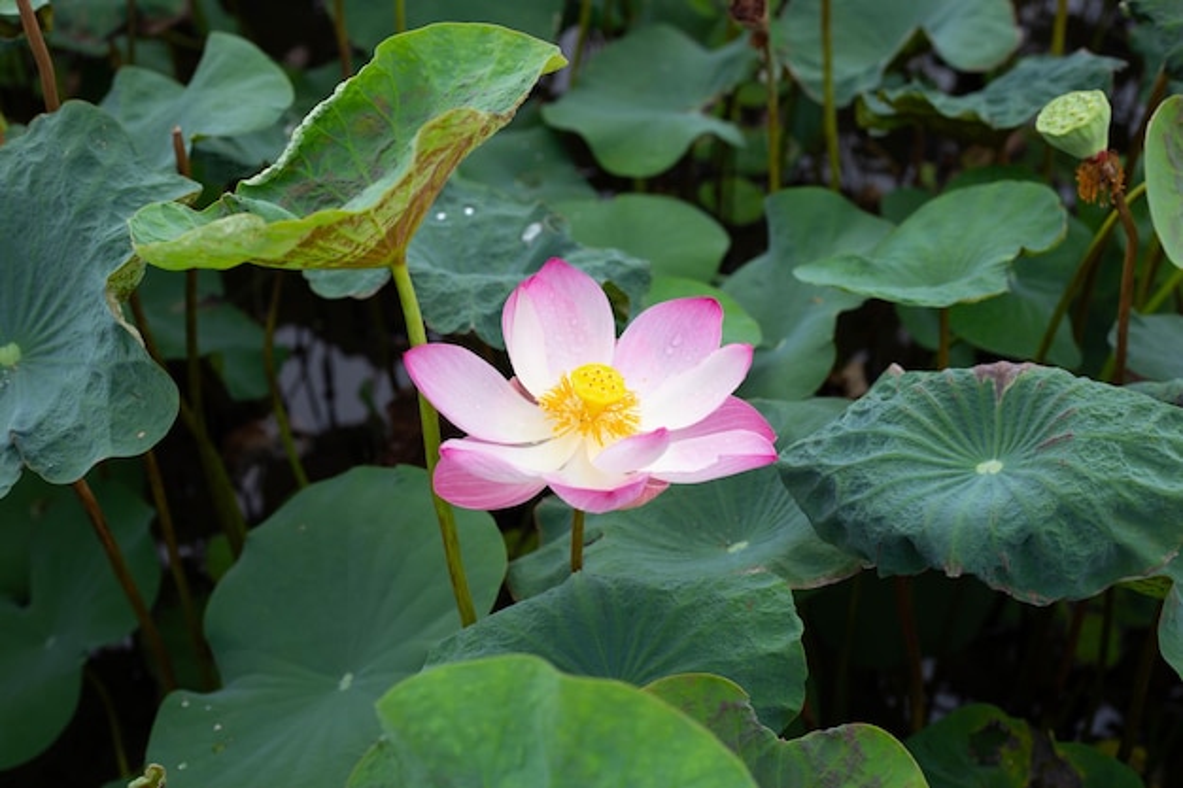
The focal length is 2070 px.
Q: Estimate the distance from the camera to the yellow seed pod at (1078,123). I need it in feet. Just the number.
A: 4.3
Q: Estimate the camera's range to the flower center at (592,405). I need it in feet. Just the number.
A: 3.9
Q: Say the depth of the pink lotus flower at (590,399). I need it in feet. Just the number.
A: 3.9
